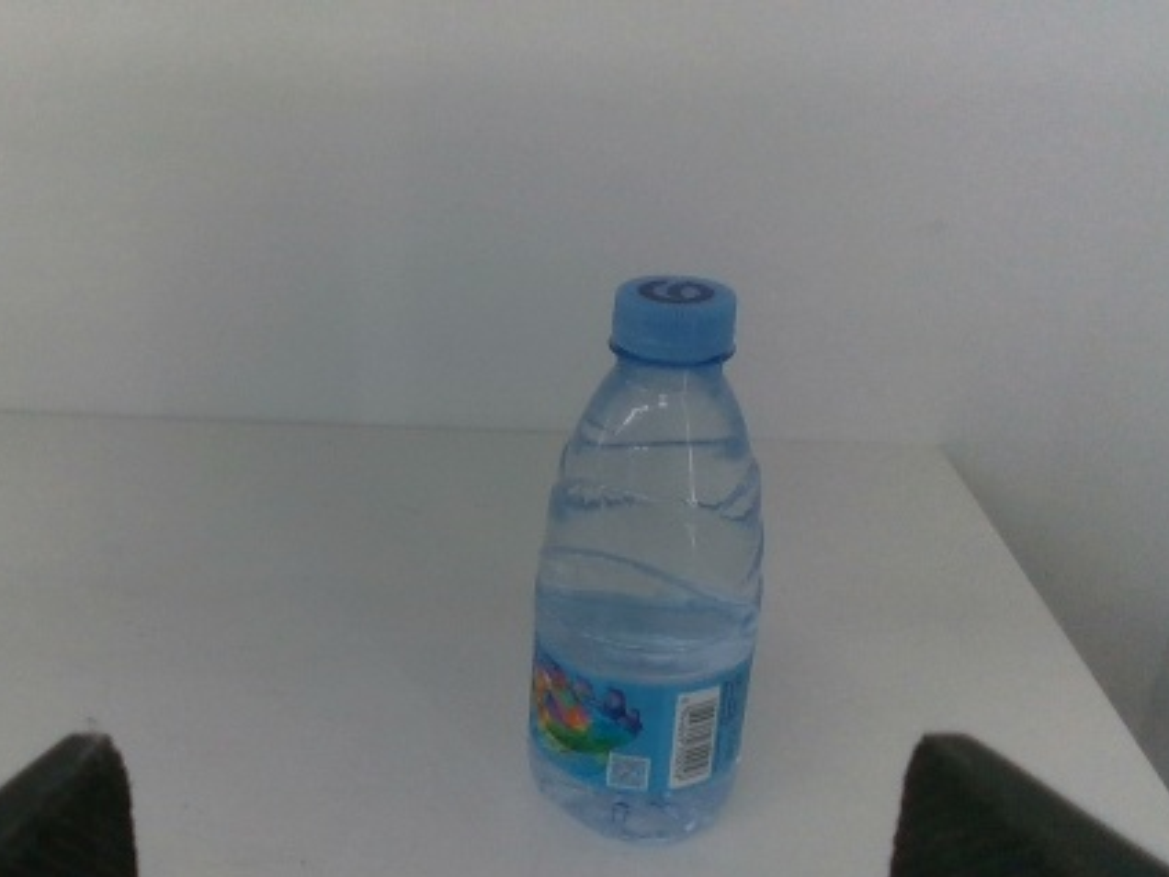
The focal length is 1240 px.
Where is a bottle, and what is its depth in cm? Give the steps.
Location: (649, 575)
Edges: (636, 840), (663, 278)
Size in pixels = sqrt((663 - 636)^2 + (840 - 278)^2) = 563 px
True size ≈ 16.6 cm
Distance from the camera = focal length * true size / size in pixels = 1240 * 16.6 / 563 = 36.6 cm
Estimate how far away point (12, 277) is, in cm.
63.3
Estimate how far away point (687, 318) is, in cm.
32.4
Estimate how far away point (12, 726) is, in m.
0.430
